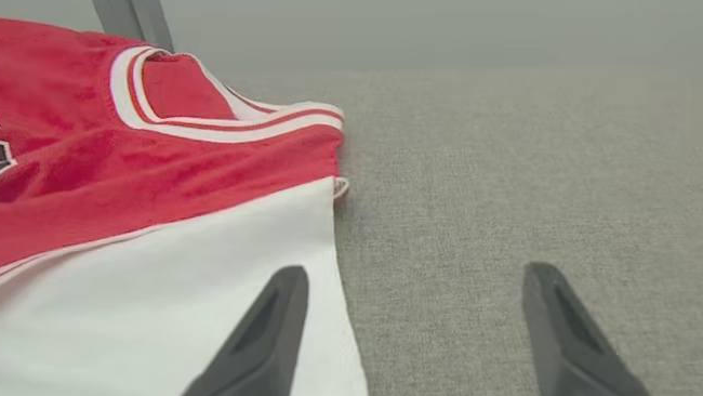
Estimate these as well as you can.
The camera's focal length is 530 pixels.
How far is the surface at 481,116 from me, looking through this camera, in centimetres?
About 30.2 cm

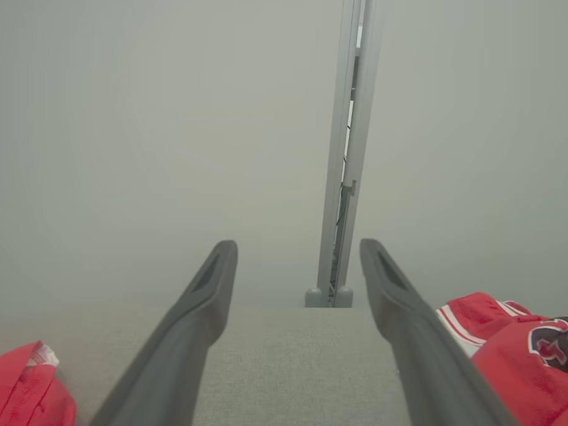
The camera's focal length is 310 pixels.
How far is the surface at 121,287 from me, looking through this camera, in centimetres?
About 71.0 cm

